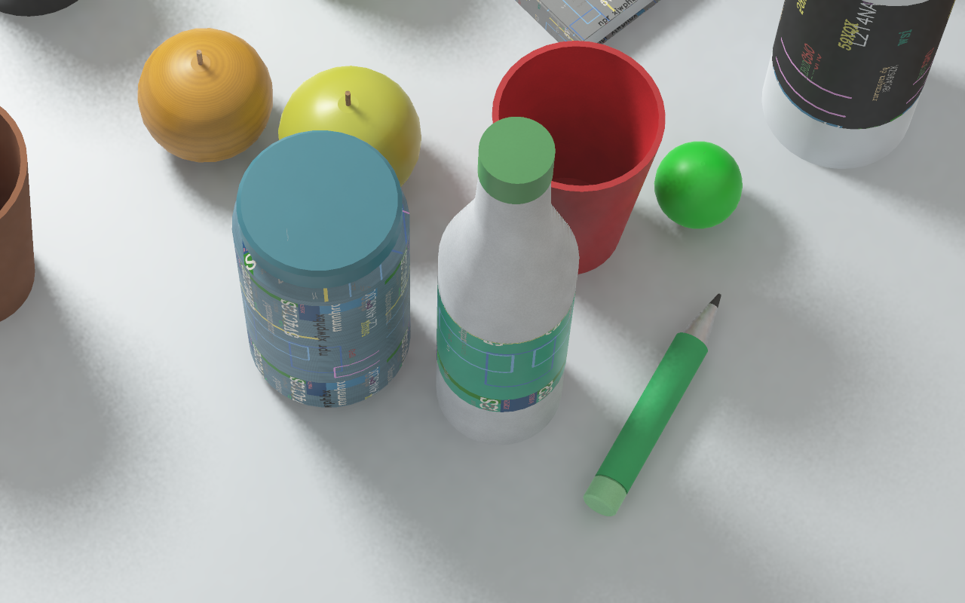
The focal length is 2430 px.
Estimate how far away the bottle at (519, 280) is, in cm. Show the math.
True size ≈ 5.9 cm
Edges: (437, 278), (576, 283)
Apparent size = √((576 - 437)² + (283 - 278)²) = 139 px
Distance = focal length × true size / apparent size = 2430 × 5.9 / 139 = 103.1 cm
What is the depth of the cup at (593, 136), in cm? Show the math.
True size ≈ 8.5 cm
Edges: (543, 47), (633, 208)
Apparent size = √((633 - 543)² + (208 - 47)²) = 184 px
Distance = focal length × true size / apparent size = 2430 × 8.5 / 184 = 112.3 cm
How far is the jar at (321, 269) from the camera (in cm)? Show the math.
True size ≈ 7.5 cm
Edges: (237, 269), (409, 269)
Apparent size = 409 - 237 = 172 px
Distance = focal length × true size / apparent size = 2430 × 7.5 / 172 = 106.0 cm
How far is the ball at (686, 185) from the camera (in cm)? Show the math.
True size ≈ 4.2 cm
Edges: (654, 185), (742, 185)
Apparent size = 742 - 654 = 88 px
Distance = focal length × true size / apparent size = 2430 × 4.2 / 88 = 116.0 cm
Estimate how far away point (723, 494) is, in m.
1.135
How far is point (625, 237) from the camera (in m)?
1.192
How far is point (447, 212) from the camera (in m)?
1.196
